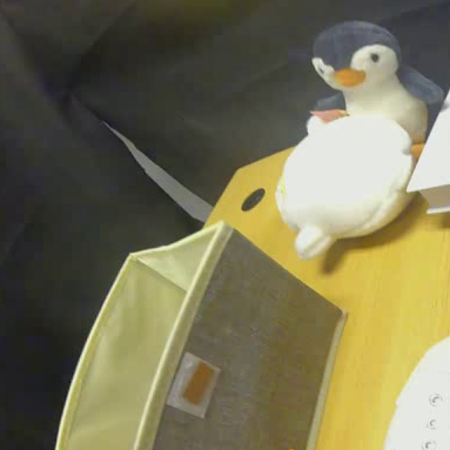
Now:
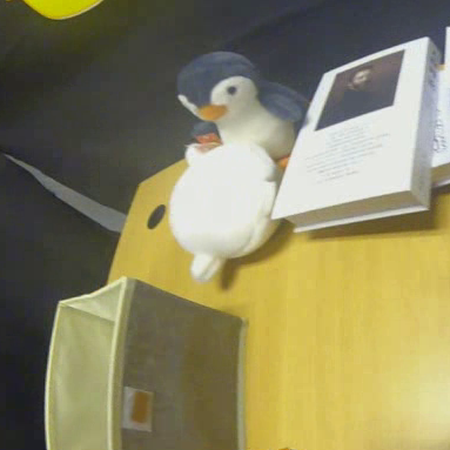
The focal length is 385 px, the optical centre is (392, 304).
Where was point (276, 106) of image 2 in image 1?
[416, 84]
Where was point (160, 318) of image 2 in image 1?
[251, 280]
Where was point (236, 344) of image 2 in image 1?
[330, 338]
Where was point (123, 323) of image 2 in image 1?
[205, 276]
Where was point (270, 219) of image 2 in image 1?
[404, 192]
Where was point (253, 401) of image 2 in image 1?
[339, 405]
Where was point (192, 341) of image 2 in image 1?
[282, 318]
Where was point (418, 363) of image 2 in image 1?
out of view
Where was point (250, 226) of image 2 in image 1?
[377, 199]
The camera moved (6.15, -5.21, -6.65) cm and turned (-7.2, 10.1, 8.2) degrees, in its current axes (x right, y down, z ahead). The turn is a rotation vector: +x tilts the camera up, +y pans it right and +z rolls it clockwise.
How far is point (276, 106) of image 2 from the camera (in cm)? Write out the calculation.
Match in image 1: (416, 84)
Lens distortion: too large to triangulate
Depth by eye ≈ 39.3 cm
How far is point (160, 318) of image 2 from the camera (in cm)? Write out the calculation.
Match in image 1: (251, 280)
Lens distortion: too large to triangulate
Depth by eye ≈ 32.1 cm
